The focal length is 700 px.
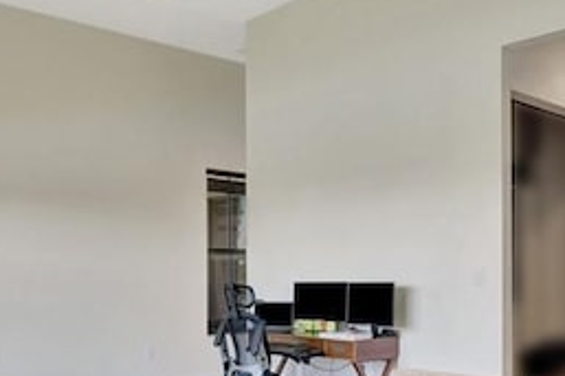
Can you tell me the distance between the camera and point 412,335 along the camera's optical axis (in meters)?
4.98

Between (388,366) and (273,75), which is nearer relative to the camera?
(388,366)

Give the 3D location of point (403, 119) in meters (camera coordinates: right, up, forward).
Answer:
(0.87, 0.47, 5.27)

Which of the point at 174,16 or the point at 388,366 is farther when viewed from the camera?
the point at 174,16

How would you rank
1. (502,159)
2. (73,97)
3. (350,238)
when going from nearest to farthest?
(502,159) → (350,238) → (73,97)

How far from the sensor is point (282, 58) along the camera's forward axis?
626 cm

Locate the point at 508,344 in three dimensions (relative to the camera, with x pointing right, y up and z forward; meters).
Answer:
(1.46, -1.02, 4.53)

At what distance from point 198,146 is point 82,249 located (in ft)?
5.97

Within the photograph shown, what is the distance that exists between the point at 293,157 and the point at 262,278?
3.62ft

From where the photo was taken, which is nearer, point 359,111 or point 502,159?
point 502,159

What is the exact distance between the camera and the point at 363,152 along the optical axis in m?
5.50

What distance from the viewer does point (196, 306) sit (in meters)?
7.30

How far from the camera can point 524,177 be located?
5249 mm

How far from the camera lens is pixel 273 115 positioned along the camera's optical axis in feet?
20.7

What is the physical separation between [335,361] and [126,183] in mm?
2744

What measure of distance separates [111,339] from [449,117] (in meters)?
3.74

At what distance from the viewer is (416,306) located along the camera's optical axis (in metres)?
4.99

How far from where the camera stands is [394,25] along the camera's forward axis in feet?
17.7

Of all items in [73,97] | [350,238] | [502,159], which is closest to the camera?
[502,159]

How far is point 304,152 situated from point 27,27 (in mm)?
2721

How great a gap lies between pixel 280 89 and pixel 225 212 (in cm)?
206

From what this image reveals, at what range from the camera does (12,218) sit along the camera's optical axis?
6.01 meters

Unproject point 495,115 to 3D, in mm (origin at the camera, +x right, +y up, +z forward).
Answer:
(1368, 446, 4725)
